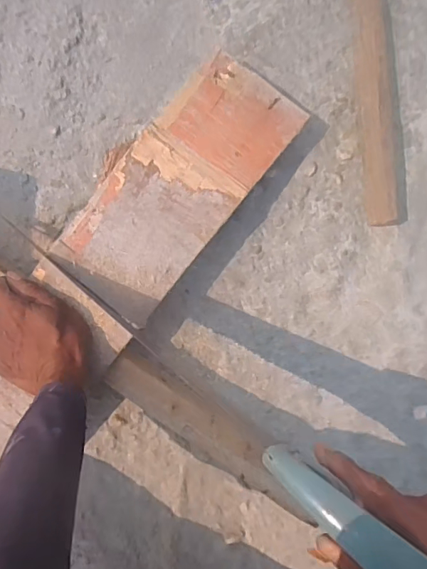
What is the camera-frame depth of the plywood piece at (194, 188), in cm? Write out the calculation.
Opposite edges: (263, 79), (92, 290)
Actual span across the line of sight ≈ 29.3 cm
Apparent span = sqrt((263 - 92)^2 + (290 - 79)^2) = 272 px
Focal length ≈ 460 px
Depth = focal length * actual span / apparent span = 460 * 29.3 / 272 = 49.6 cm
